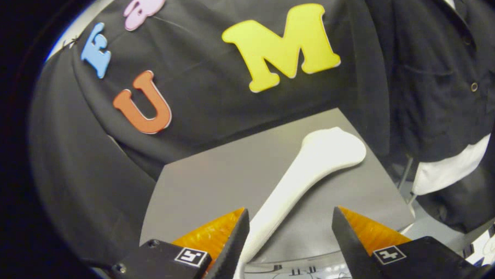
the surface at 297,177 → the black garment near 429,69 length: 319 mm
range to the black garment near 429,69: 151 mm
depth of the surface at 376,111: 276 mm
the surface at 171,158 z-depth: 837 mm
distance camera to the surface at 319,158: 212 mm
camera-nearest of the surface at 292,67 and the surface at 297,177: The surface at 297,177
